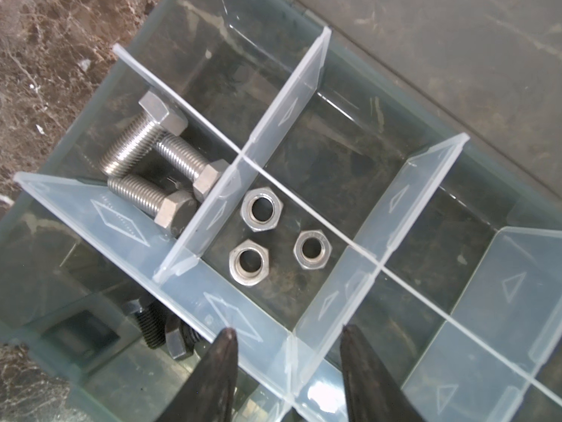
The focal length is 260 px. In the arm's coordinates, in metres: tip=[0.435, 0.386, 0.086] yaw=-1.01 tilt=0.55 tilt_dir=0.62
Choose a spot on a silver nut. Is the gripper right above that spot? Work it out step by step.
Silver nut: at (250, 255)
Going straight down, the gripper lands at: (290, 289)
Error right in the picture ≈ -0.025 m
Error up in the picture ≈ 0.020 m
Picture right, in the arm's axes = (cos(yaw), sin(yaw)) = (cos(-1.01), sin(-1.01)) = (0.532, -0.847)
Picture up, in the arm's axes = (-sin(yaw), cos(yaw)) = (0.847, 0.532)
Move = error right * picture right + error up * picture up = -0.025 * (0.532, -0.847) + 0.020 * (0.847, 0.532) = (0.004, 0.032) m
New position = tip + move = (0.435, 0.386) + (0.004, 0.032) = (0.439, 0.418) m
Distance to move = sqrt(0.004^2 + 0.032^2) = 0.032 m
Lined up (within 0.02 m)? 0.032 >= 0.02, so no
